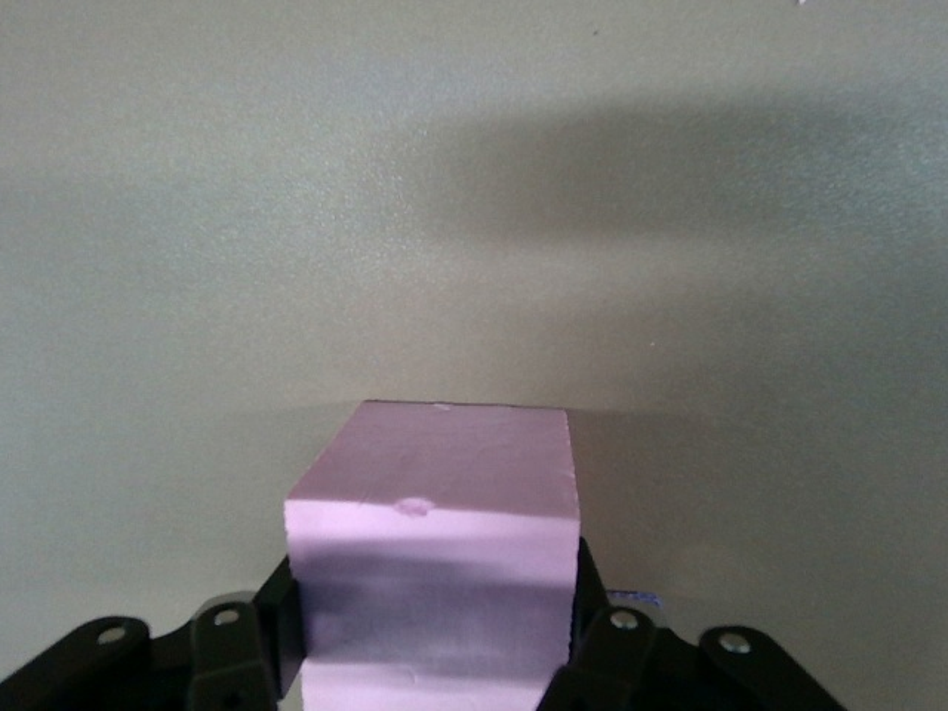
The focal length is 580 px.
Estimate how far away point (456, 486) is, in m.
0.129
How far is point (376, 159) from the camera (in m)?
0.156
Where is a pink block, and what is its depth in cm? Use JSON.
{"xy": [433, 522], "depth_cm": 12.1}
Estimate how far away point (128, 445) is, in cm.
19.0
